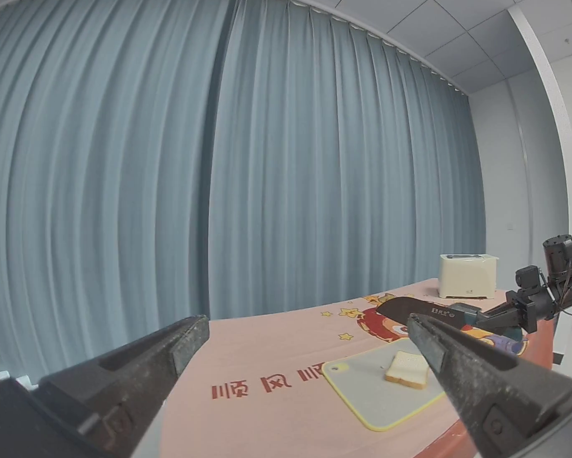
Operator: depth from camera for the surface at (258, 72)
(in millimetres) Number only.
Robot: 1129
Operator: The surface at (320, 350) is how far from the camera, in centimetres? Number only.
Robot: 47.4
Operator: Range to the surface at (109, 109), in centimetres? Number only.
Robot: 86.3
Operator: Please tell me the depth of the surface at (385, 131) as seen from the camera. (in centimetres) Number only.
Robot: 150.6
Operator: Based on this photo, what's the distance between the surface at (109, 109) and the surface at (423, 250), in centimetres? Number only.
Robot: 239.7
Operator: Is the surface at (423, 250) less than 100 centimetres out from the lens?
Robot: no
